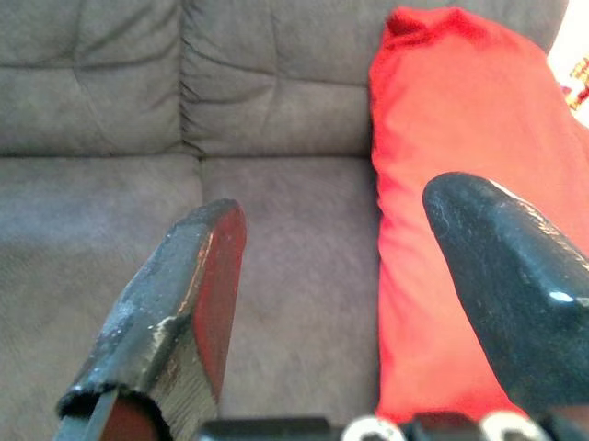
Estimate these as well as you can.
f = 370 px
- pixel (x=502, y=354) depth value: 72 mm
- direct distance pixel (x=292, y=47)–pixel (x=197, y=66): 146 mm
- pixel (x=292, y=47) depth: 564 mm
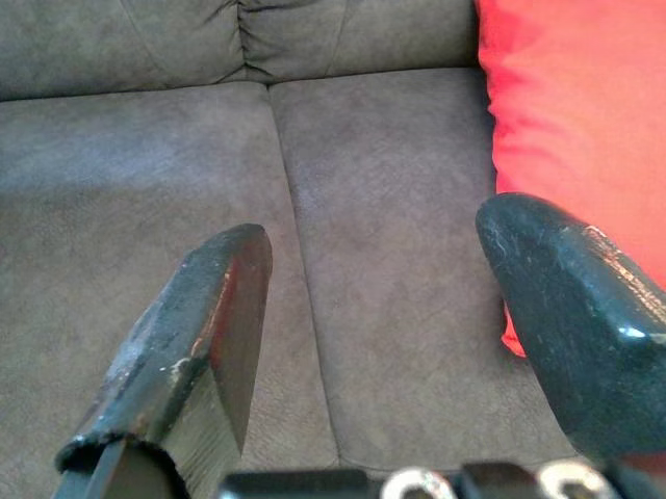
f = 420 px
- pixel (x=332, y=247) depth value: 411 mm
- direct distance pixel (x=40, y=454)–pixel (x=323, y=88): 489 mm
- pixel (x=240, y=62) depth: 577 mm
